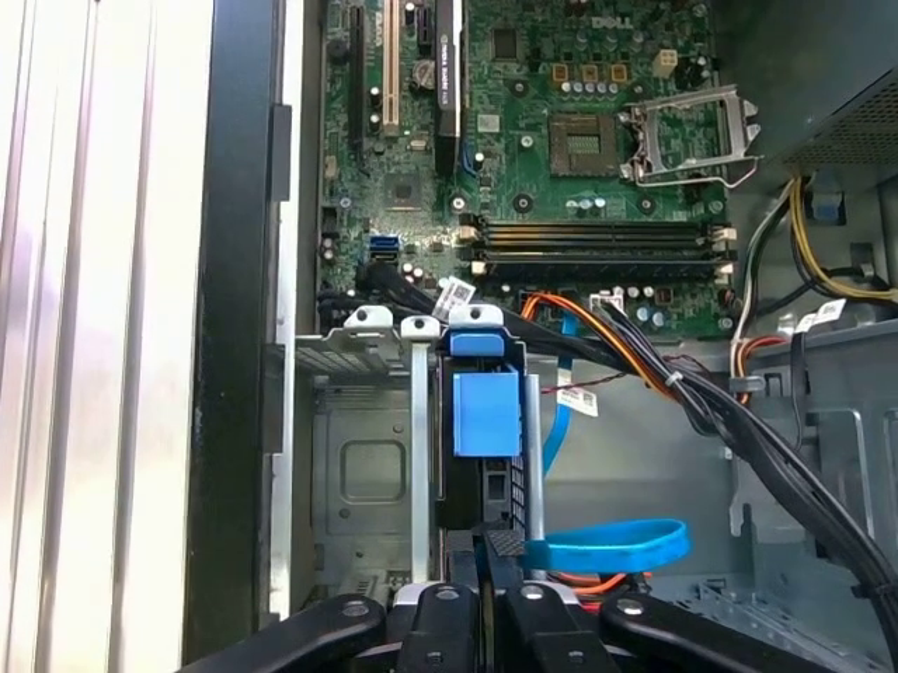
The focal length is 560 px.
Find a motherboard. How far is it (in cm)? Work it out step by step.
Position in the image: (503, 133)
Edges: (322, 170), (719, 170)
Apparent size = 719 - 322 = 397 px
True size ≈ 23.5 cm
Depth = focal length × true size / apparent size = 560 × 23.5 / 397 = 33.1 cm
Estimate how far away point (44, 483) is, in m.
0.316
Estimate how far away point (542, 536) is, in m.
0.181
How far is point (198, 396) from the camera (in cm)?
15.6
